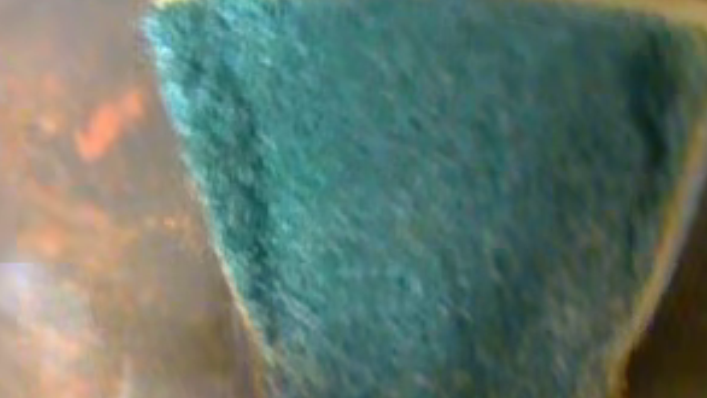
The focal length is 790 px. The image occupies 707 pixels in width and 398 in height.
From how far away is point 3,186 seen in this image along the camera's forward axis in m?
0.112

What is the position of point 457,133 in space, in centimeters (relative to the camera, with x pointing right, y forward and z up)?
(1.1, 8.5, 0.7)

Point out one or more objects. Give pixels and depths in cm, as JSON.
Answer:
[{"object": "green sponge", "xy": [430, 283], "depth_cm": 8.8}]

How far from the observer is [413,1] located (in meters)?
0.084

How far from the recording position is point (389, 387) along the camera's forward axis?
0.300 ft

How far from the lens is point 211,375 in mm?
109

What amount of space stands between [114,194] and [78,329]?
0.83 inches

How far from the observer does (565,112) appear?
3.23 inches

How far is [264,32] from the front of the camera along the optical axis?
0.294 ft

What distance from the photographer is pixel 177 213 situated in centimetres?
10.4

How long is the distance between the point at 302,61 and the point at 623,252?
4.1cm

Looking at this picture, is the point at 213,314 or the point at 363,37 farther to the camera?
the point at 213,314

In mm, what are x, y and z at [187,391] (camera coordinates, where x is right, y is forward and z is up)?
(-22, 111, -27)

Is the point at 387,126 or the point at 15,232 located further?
the point at 15,232

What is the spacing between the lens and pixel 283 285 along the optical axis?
94mm
